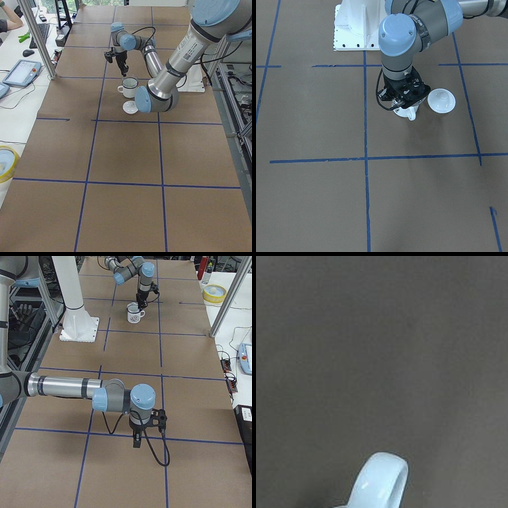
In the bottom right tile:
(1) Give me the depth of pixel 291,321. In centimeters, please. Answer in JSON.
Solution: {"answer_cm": 27.9}
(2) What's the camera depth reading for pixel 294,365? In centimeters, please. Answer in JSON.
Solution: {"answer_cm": 27.8}
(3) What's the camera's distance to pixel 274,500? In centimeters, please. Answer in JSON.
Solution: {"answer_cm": 27.8}
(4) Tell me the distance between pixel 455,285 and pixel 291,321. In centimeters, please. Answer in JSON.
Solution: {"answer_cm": 8.5}
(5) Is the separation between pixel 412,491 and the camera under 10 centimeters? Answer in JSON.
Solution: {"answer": false}
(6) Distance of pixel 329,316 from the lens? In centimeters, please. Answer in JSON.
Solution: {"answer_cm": 27.5}
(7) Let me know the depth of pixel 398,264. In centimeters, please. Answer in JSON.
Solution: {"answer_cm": 26.8}
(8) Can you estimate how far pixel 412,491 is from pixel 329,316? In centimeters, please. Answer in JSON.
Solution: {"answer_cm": 9.8}
